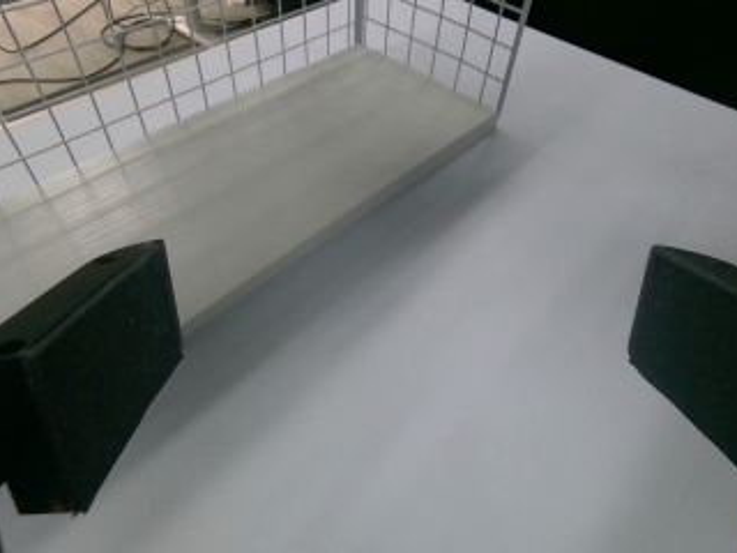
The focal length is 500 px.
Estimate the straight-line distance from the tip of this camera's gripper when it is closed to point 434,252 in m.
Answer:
0.201

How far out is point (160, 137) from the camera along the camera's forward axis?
1.138 ft

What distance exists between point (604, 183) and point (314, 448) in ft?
0.918

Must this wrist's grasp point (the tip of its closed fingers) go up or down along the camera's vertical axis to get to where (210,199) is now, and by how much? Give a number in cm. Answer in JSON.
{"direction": "up", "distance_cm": 5.0}

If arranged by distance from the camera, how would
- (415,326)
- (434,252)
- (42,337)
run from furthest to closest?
(434,252)
(415,326)
(42,337)

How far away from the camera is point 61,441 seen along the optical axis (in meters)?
0.063

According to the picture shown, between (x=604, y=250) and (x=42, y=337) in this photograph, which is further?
(x=604, y=250)

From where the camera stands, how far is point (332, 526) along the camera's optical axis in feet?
0.678

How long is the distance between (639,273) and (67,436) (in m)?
0.321

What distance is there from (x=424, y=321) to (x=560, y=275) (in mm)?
93

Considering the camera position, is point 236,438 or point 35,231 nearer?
point 236,438

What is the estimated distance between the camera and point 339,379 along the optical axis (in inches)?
9.87

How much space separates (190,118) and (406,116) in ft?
0.521

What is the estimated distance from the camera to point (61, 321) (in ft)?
0.210

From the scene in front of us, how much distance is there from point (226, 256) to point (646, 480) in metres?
0.236

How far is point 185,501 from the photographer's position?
210 millimetres

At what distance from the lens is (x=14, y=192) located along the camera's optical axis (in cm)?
31.2

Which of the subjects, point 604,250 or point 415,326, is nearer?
point 415,326

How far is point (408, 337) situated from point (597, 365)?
101 millimetres

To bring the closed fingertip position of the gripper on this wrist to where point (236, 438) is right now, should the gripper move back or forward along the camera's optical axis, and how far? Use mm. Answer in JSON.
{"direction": "forward", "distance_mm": 117}

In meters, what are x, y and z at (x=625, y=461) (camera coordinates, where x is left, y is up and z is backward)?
(-0.120, -0.086, -0.231)

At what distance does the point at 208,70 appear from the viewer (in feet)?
1.407

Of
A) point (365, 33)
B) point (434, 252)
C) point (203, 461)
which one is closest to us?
point (203, 461)

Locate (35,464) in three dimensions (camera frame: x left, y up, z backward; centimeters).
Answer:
(4.2, -2.4, -6.2)

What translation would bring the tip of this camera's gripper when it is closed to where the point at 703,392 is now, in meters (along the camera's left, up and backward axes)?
(-0.043, -0.016, 0.033)

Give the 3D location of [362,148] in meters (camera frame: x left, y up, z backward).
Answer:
(0.004, 0.089, -0.348)

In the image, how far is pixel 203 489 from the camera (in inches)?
8.42
